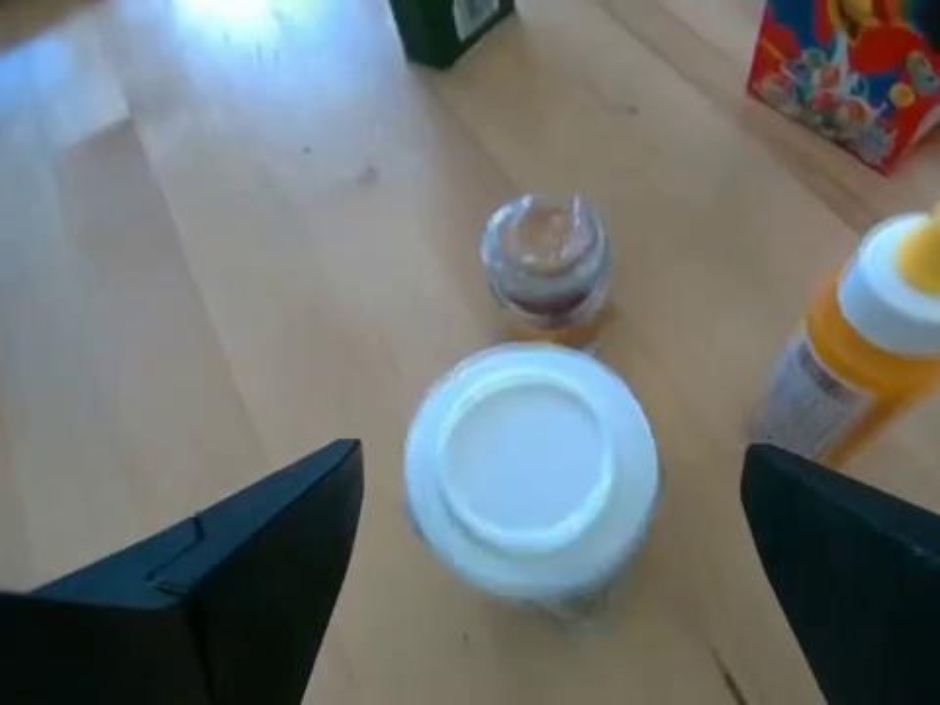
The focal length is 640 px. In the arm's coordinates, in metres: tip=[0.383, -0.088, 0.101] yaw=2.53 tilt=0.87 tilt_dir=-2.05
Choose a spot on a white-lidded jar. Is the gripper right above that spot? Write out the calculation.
White-lidded jar: pixel (531, 461)
Spot straight below the gripper: (550, 469)
Error right in the image: about -0.003 m
Error up in the image: about 0.001 m
Image right, in the arm's axes = (cos(yaw), sin(yaw)) = (cos(2.53), sin(2.53)) = (-0.819, 0.574)
Image up, in the arm's axes = (-sin(yaw), cos(yaw)) = (-0.574, -0.819)
Move = error right * image right + error up * image up = -0.003 * (-0.819, 0.574) + 0.001 * (-0.574, -0.819) = (0.002, -0.003) m
New position = tip + move = (0.383, -0.088) + (0.002, -0.003) = (0.385, -0.091) m
Distance to move = sqrt(0.002^2 + (-0.003)^2) = 0.004 m
Lined up (within 0.02 m)? 0.004 < 0.02, so yes
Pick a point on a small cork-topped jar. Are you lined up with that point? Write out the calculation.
Small cork-topped jar: pixel (545, 241)
Spot straight below the gripper: (550, 469)
Error right in the image: about -0.001 m
Error up in the image: about 0.087 m
Image right, in the arm's axes = (cos(yaw), sin(yaw)) = (cos(2.53), sin(2.53)) = (-0.819, 0.574)
Image up, in the arm's axes = (-sin(yaw), cos(yaw)) = (-0.574, -0.819)
Move = error right * image right + error up * image up = -0.001 * (-0.819, 0.574) + 0.087 * (-0.574, -0.819) = (-0.049, -0.072) m
New position = tip + move = (0.383, -0.088) + (-0.049, -0.072) = (0.334, -0.160) m
Distance to move = sqrt((-0.049)^2 + (-0.072)^2) = 0.087 m
Lined up (within 0.02 m)? 0.087 >= 0.02, so no
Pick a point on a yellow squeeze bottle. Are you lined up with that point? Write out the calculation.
Yellow squeeze bottle: pixel (901, 312)
Spot straight below the gripper: (550, 469)
Error right in the image: about 0.071 m
Error up in the image: about 0.033 m
Image right, in the arm's axes = (cos(yaw), sin(yaw)) = (cos(2.53), sin(2.53)) = (-0.819, 0.574)
Image up, in the arm's axes = (-sin(yaw), cos(yaw)) = (-0.574, -0.819)
Move = error right * image right + error up * image up = 0.071 * (-0.819, 0.574) + 0.033 * (-0.574, -0.819) = (-0.077, 0.014) m
New position = tip + move = (0.383, -0.088) + (-0.077, 0.014) = (0.306, -0.074) m
Distance to move = sqrt((-0.077)^2 + 0.014^2) = 0.078 m
Lined up (within 0.02 m)? 0.078 >= 0.02, so no
